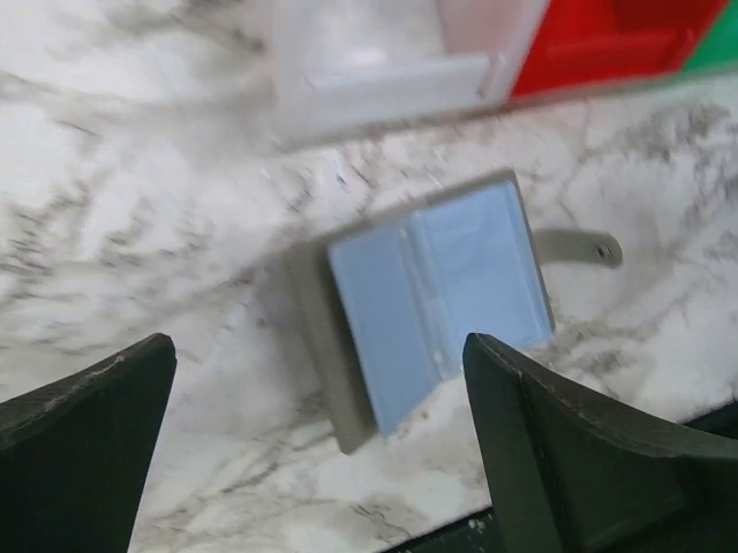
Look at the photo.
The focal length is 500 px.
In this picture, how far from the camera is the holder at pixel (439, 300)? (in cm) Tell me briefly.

The camera sees the holder at pixel (439, 300) at a depth of 27.6 cm.

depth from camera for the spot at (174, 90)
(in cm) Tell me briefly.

The spot at (174, 90) has a depth from the camera of 23.1 cm.

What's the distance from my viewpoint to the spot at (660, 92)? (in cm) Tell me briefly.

The spot at (660, 92) has a depth from the camera of 33.8 cm.

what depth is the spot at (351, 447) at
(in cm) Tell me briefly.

The z-distance from the camera to the spot at (351, 447) is 24.4 cm.

